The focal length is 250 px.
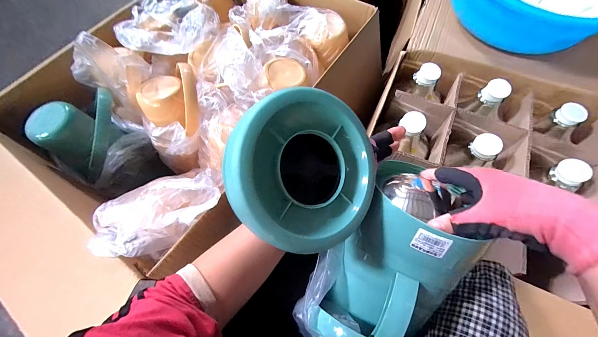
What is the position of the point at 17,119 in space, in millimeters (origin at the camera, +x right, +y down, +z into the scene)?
(-591, -103, 531)

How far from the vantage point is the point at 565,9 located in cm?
54.9

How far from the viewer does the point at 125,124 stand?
58.9 cm

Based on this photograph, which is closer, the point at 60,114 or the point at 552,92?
the point at 60,114

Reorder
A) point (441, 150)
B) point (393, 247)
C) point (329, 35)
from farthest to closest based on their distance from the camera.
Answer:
point (329, 35)
point (441, 150)
point (393, 247)

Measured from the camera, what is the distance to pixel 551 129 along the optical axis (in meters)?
0.53

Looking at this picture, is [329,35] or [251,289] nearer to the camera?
[251,289]

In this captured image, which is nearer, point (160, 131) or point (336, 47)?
point (160, 131)

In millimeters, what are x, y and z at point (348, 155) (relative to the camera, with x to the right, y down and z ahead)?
(52, -14, 264)

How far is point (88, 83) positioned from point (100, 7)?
43.91 inches

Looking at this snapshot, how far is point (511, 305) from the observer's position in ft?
1.05

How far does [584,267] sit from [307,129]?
9.19 inches

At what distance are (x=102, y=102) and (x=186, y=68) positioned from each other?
18.0 cm

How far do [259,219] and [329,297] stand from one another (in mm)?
214

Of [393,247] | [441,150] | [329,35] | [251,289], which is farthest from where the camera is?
[329,35]

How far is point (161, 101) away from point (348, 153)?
17.02 inches

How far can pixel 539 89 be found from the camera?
1.854ft

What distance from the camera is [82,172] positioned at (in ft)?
1.75

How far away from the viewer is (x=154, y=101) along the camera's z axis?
0.51 meters

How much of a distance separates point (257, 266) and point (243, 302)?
4.8 centimetres

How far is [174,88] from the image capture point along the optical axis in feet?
1.72

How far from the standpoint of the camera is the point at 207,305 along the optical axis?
0.885ft

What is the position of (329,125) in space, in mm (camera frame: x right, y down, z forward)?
(31, -43, 253)
